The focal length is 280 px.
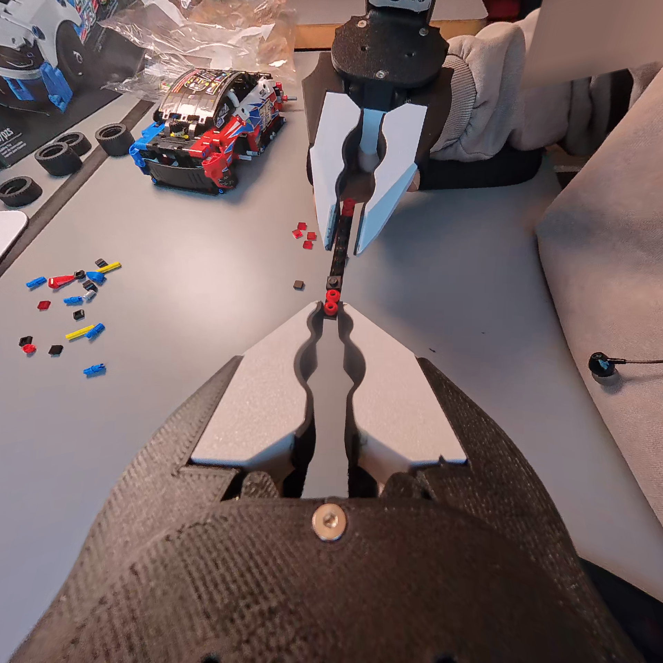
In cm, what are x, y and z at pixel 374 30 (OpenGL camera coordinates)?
(2.8, 19.6, -18.1)

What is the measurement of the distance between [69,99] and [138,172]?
21.3 cm

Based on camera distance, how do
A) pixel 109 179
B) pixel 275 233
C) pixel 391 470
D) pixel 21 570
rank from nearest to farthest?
pixel 391 470, pixel 21 570, pixel 275 233, pixel 109 179

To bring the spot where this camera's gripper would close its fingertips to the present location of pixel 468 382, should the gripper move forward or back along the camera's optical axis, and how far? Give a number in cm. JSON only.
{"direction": "forward", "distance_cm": 5.7}

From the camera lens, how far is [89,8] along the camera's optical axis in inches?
16.29

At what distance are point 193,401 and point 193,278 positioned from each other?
231 mm

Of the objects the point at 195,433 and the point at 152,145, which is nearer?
the point at 195,433

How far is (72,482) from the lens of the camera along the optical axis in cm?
19.1

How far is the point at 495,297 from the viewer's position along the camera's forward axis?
9.65 inches

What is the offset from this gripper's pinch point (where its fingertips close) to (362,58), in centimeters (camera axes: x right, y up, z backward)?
(2.0, 16.1, -2.6)

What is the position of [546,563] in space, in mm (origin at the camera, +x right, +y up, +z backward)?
(37, -41, -49)

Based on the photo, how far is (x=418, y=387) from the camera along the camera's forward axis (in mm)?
84

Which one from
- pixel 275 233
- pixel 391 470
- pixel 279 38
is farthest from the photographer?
pixel 279 38

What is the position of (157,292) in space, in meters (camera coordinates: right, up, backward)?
(-0.167, 0.037, -0.268)

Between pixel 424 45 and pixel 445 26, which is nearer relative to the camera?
pixel 424 45

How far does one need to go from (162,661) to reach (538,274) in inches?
12.47

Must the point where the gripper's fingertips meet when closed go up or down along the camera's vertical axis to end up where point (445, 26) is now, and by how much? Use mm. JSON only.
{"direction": "up", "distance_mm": 520}

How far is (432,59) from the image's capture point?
0.176m

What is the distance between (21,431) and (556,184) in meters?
0.550

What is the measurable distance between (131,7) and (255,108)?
1.022ft

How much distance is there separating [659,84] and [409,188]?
0.526 ft

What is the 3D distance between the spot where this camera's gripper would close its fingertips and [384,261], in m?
0.140

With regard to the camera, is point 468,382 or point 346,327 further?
point 468,382

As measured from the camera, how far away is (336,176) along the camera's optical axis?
0.557 ft

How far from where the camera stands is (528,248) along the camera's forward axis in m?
0.269

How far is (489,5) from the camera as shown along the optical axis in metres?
0.715

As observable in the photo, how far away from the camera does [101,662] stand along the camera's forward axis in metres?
0.036
